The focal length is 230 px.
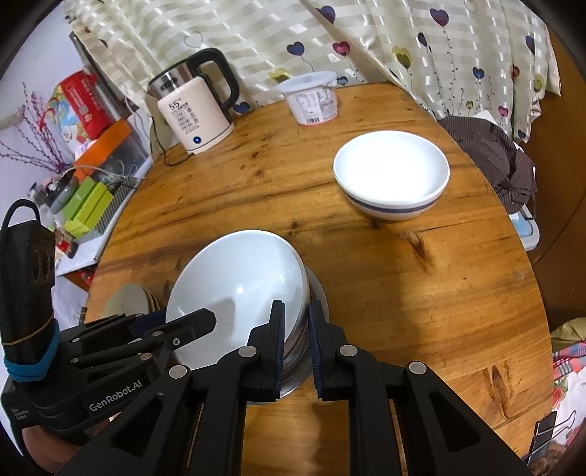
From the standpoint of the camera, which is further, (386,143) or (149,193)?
(149,193)

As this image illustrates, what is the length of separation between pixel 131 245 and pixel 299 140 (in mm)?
388

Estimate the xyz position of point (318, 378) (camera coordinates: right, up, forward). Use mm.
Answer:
(9, -47, 72)

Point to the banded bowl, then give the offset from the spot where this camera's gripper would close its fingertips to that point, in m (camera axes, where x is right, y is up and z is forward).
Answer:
[392, 176], offset (0.107, 0.115, 0.090)

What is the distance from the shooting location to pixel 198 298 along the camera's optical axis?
168 millimetres

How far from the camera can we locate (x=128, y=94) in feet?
1.333

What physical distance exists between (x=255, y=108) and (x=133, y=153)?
0.512m

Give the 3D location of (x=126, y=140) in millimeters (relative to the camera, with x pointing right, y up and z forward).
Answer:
(-624, 407, 606)

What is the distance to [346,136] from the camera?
13.09 inches

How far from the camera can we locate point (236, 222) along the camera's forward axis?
29.5 cm

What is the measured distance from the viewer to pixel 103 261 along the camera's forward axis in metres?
0.402

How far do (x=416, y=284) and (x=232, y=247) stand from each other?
0.161m

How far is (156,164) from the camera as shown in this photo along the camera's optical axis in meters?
0.601

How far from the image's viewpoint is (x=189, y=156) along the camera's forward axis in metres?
0.503

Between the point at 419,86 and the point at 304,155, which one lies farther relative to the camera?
the point at 419,86

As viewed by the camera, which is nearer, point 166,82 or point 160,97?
point 166,82

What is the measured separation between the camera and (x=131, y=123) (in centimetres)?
59.5

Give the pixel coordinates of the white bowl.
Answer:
(238,293)

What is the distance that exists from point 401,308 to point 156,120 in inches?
30.16
